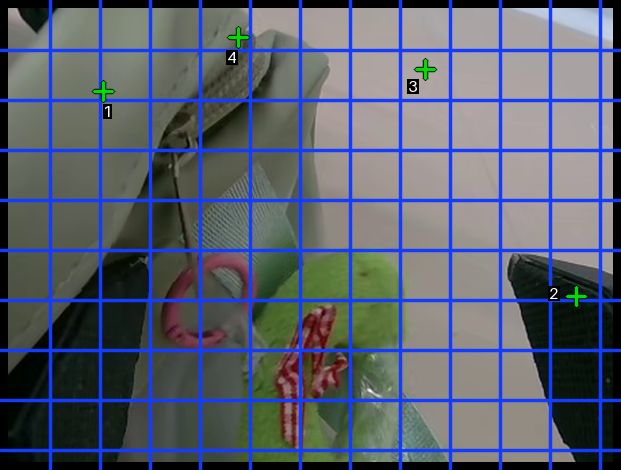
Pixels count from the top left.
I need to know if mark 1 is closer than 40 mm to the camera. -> No.
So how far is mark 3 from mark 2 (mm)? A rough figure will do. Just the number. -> 406
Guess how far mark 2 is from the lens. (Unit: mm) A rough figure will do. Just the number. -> 82
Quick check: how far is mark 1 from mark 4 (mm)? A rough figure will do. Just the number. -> 34
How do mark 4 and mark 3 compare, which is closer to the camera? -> mark 4
